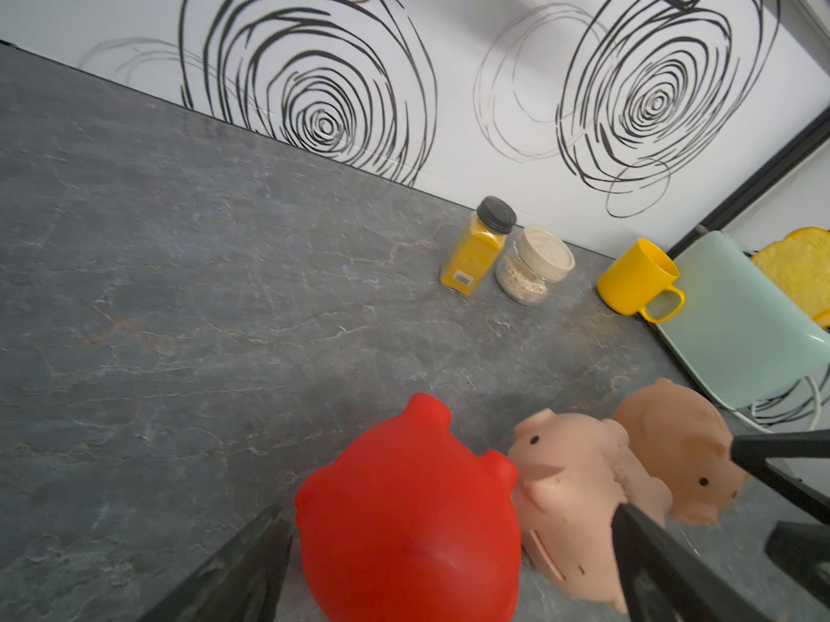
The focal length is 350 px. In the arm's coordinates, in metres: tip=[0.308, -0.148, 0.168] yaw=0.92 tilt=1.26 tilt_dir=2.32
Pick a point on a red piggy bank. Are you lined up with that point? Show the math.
Red piggy bank: pixel (404, 512)
Where the gripper would land if lowered straight down: (360, 564)
Error right in the picture ≈ 0.012 m
Error up in the picture ≈ 0.017 m
Picture right, in the arm's axes = (cos(yaw), sin(yaw)) = (cos(0.92), sin(0.92)) = (0.606, 0.796)
Picture up, in the arm's axes = (-sin(yaw), cos(yaw)) = (-0.796, 0.606)
Move = error right · picture right + error up · picture up = 0.012 · (0.606, 0.796) + 0.017 · (-0.796, 0.606) = (-0.006, 0.020) m
New position = tip + move = (0.308, -0.148) + (-0.006, 0.020) = (0.302, -0.128) m
Length of the move = √((-0.006)² + 0.020²) = 0.021 m
Lined up (within 0.02 m)? 0.021 ≥ 0.02, so no
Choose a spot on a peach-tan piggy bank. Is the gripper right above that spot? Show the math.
Peach-tan piggy bank: pixel (581, 471)
Where the gripper would land if lowered straight down: (360, 564)
Error right in the picture ≈ 0.134 m
Error up in the picture ≈ 0.055 m
Picture right, in the arm's axes = (cos(yaw), sin(yaw)) = (cos(0.92), sin(0.92)) = (0.606, 0.796)
Picture up, in the arm's axes = (-sin(yaw), cos(yaw)) = (-0.796, 0.606)
Move = error right · picture right + error up · picture up = 0.134 · (0.606, 0.796) + 0.055 · (-0.796, 0.606) = (0.037, 0.140) m
New position = tip + move = (0.308, -0.148) + (0.037, 0.140) = (0.345, -0.008) m
Length of the move = √(0.037² + 0.140²) = 0.145 m
Lined up (within 0.02 m)? 0.145 ≥ 0.02, so no
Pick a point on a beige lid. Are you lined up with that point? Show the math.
Beige lid: pixel (542, 251)
Where the gripper would land if lowered straight down: (360, 564)
Error right in the picture ≈ 0.174 m
Error up in the picture ≈ 0.312 m
Picture right, in the arm's axes = (cos(yaw), sin(yaw)) = (cos(0.92), sin(0.92)) = (0.606, 0.796)
Picture up, in the arm's axes = (-sin(yaw), cos(yaw)) = (-0.796, 0.606)
Move = error right · picture right + error up · picture up = 0.174 · (0.606, 0.796) + 0.312 · (-0.796, 0.606) = (-0.143, 0.328) m
New position = tip + move = (0.308, -0.148) + (-0.143, 0.328) = (0.165, 0.180) m
Length of the move = √((-0.143)² + 0.328²) = 0.358 m
Lined up (within 0.02 m)? 0.358 ≥ 0.02, so no
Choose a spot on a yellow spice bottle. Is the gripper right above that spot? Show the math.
Yellow spice bottle: pixel (476, 249)
Where the gripper would land if lowered straight down: (360, 564)
Error right in the picture ≈ 0.086 m
Error up in the picture ≈ 0.277 m
Picture right, in the arm's axes = (cos(yaw), sin(yaw)) = (cos(0.92), sin(0.92)) = (0.606, 0.796)
Picture up, in the arm's axes = (-sin(yaw), cos(yaw)) = (-0.796, 0.606)
Move = error right · picture right + error up · picture up = 0.086 · (0.606, 0.796) + 0.277 · (-0.796, 0.606) = (-0.168, 0.236) m
New position = tip + move = (0.308, -0.148) + (-0.168, 0.236) = (0.140, 0.088) m
Length of the move = √((-0.168)² + 0.236²) = 0.290 m
Lined up (within 0.02 m)? 0.290 ≥ 0.02, so no
